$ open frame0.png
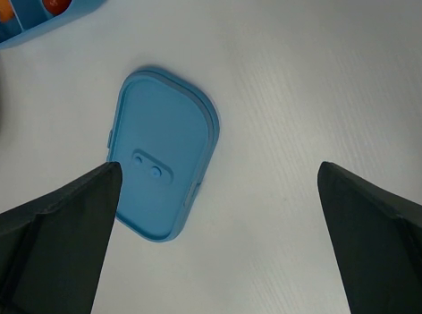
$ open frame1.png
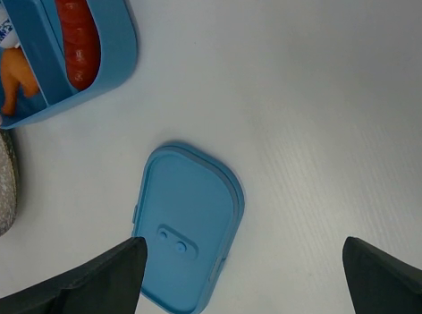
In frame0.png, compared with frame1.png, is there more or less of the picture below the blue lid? more
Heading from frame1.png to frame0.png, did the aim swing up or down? down
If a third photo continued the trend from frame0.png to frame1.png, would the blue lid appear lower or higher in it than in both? lower
